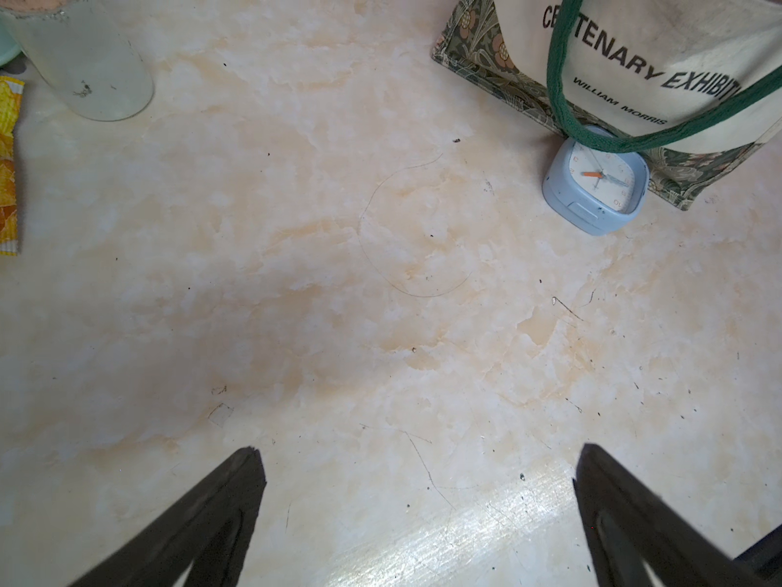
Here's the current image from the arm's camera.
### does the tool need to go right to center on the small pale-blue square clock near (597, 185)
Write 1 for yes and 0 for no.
1

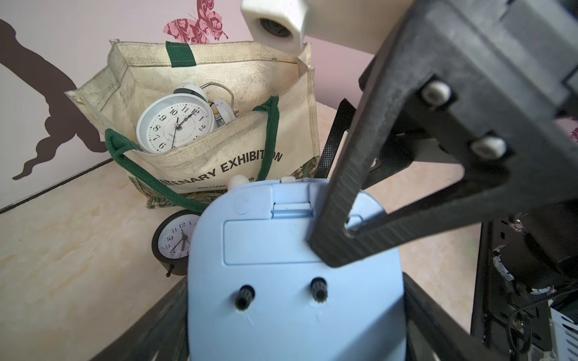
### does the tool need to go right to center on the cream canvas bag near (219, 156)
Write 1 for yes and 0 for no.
0

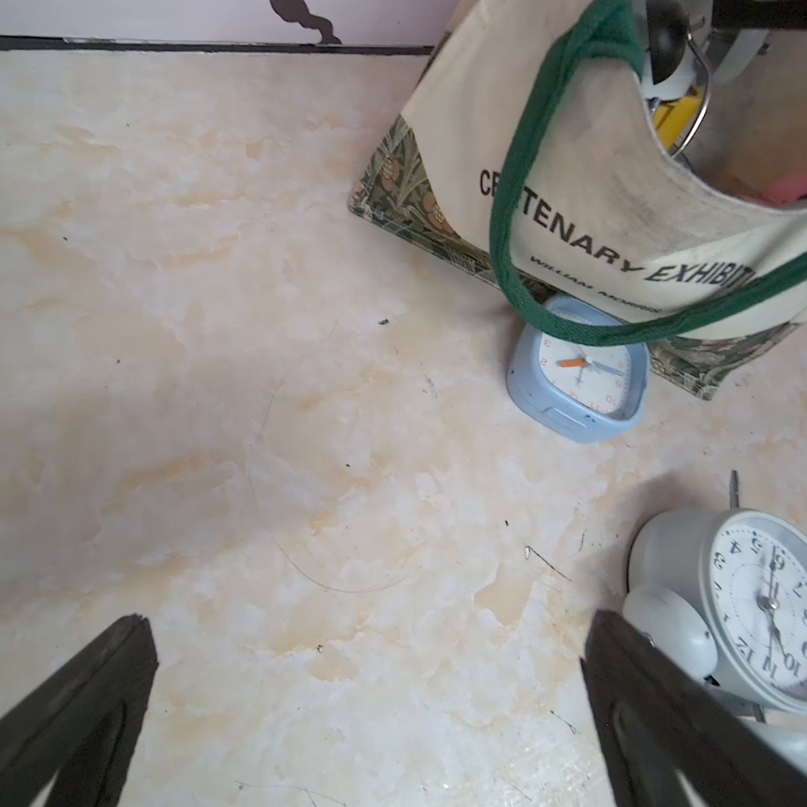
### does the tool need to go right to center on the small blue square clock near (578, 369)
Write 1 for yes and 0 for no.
1

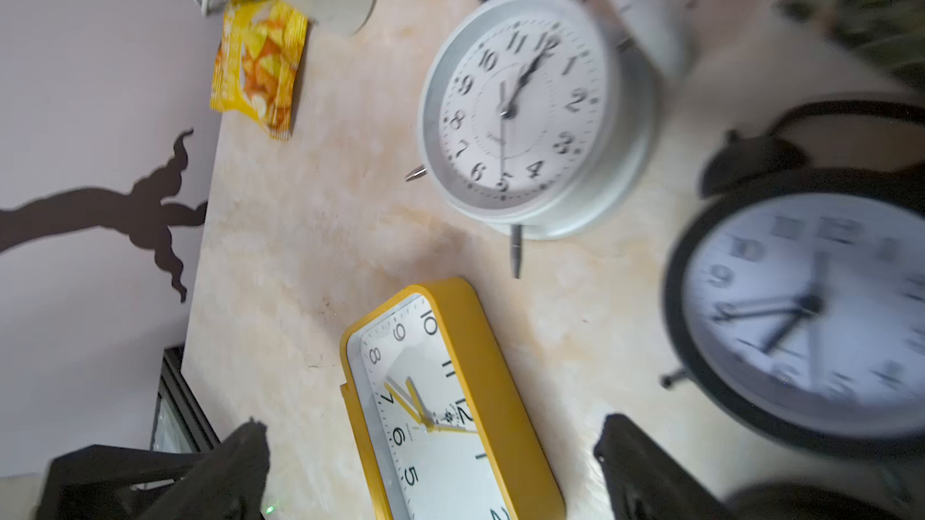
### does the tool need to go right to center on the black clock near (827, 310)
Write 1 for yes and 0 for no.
1

